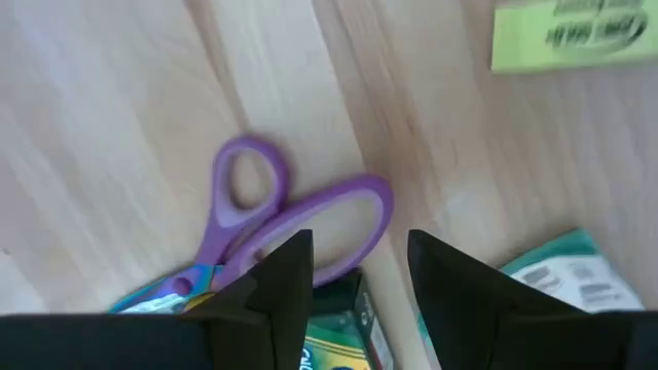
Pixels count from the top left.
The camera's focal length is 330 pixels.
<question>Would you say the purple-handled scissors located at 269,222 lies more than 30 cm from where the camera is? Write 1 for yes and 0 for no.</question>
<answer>0</answer>
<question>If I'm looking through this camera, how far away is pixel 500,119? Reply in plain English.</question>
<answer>Depth: 11.5 cm.</answer>
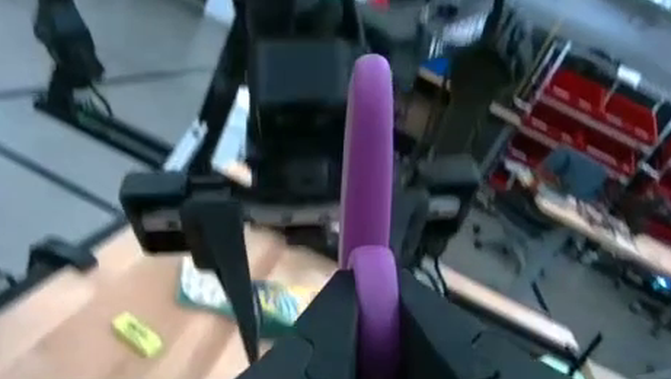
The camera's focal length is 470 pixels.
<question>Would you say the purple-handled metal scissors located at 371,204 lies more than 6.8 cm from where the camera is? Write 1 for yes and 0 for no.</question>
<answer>1</answer>
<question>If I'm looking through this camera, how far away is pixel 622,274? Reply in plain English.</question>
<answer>Depth: 388.9 cm.</answer>
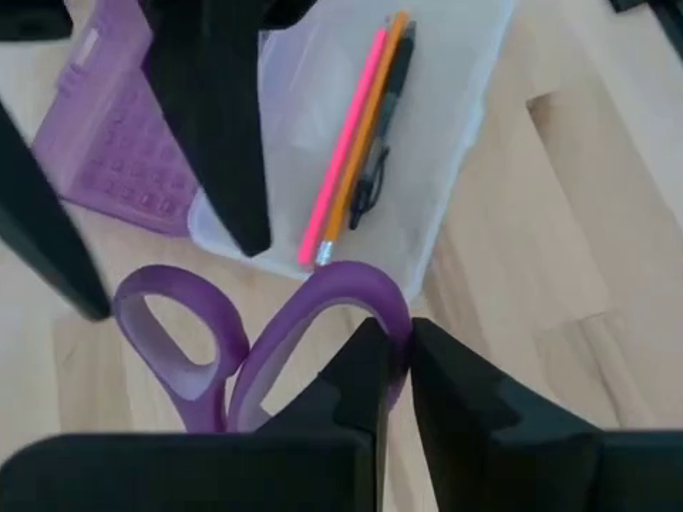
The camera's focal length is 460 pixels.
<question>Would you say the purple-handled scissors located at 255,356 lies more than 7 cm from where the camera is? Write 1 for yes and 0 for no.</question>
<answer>1</answer>
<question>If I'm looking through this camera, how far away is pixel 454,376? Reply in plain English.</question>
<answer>Depth: 7.4 cm.</answer>
